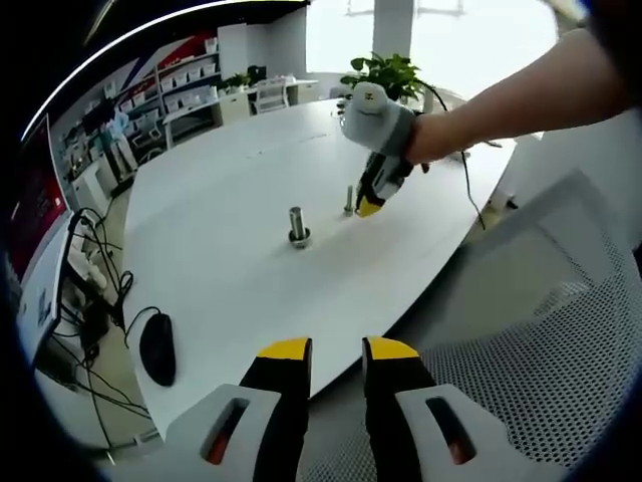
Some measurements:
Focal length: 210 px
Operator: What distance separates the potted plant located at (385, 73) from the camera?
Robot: 724 millimeters
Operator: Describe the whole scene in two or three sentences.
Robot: A large white table stands in a bright office, with upright metal pieces on it and a black mouse near its edge. A person's arm reaches in from the right holding a grey and black gripper with a yellow tip, while another gripper's yellow-tipped fingers show at the bottom. Shelves, desks and green plants are visible in the background.
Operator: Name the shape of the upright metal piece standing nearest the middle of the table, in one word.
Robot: Cylindrical
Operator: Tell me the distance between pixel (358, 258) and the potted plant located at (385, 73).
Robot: 916 millimeters
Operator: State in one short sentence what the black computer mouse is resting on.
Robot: The black mouse is on the white table.
